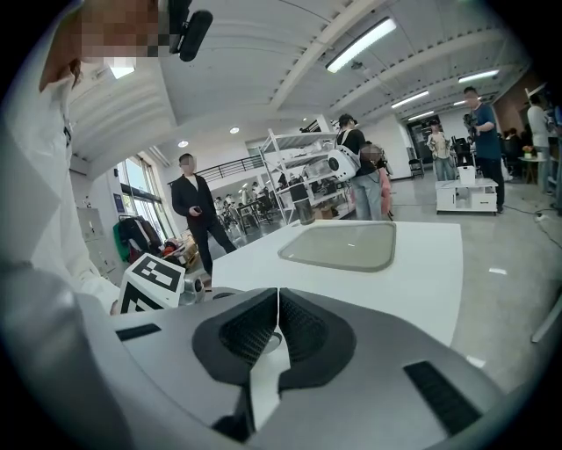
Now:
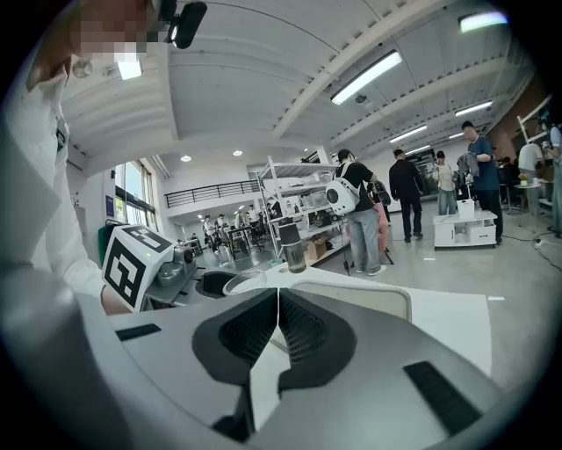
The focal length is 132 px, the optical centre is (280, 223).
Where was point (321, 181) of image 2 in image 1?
[323, 149]
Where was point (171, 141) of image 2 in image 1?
[170, 128]
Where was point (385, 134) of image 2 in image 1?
[386, 100]
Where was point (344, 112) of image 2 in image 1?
[341, 78]
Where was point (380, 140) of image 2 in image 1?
[381, 105]
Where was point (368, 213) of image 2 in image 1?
[370, 177]
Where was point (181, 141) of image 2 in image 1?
[180, 126]
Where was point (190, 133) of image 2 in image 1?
[187, 117]
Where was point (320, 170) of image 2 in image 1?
[322, 138]
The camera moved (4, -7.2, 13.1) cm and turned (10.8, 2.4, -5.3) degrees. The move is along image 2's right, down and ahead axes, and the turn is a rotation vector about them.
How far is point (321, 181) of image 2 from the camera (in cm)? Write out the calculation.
Same point in image 1: (323, 149)
Lens distortion: too large to triangulate
Depth ≈ 262.9 cm
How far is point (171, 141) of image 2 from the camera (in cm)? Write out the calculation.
Same point in image 1: (170, 128)
Lens distortion: too large to triangulate
Depth ≈ 164.5 cm
